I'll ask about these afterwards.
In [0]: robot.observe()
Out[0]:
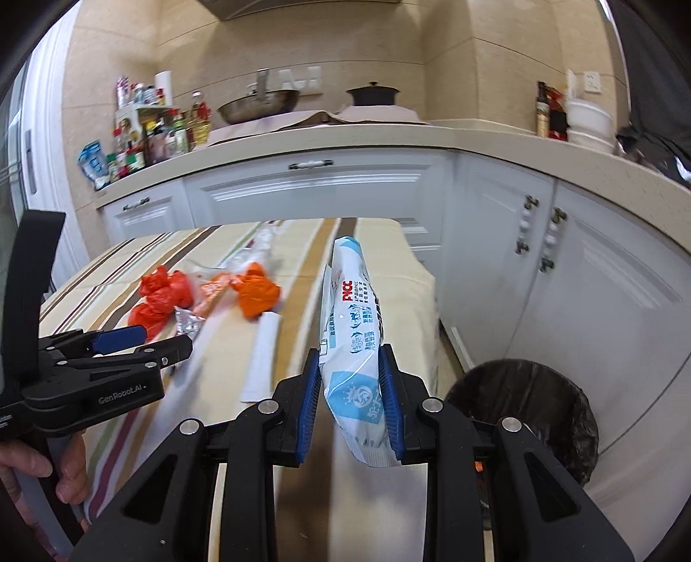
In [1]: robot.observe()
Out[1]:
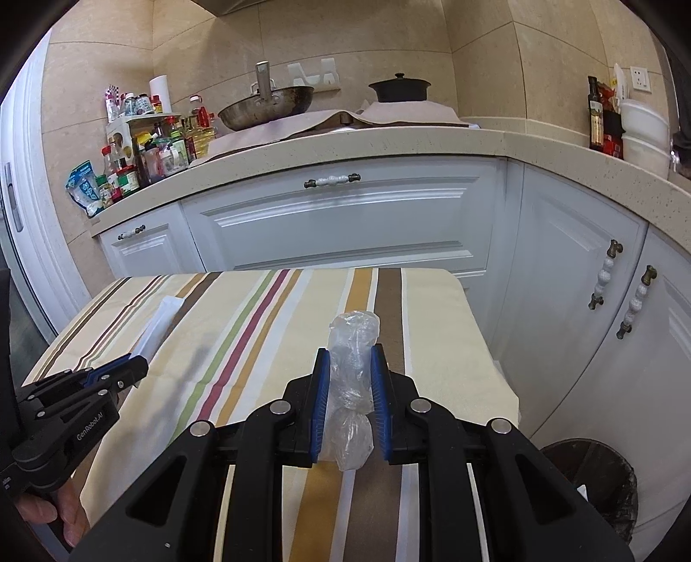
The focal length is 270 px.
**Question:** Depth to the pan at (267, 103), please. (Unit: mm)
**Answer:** 562 millimeters

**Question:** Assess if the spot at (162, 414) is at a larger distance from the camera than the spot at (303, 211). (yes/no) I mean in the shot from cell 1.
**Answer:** no

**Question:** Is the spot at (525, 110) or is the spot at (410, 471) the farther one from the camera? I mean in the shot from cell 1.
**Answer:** the spot at (525, 110)

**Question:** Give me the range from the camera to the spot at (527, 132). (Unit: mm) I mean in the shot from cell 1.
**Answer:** 480 millimeters

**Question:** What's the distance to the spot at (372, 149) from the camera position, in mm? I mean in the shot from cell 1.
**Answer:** 478 millimeters

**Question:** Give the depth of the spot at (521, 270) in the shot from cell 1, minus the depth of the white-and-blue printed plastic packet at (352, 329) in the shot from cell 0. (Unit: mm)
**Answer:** 410 millimeters

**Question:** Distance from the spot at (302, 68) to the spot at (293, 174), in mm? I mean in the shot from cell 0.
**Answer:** 720 millimeters

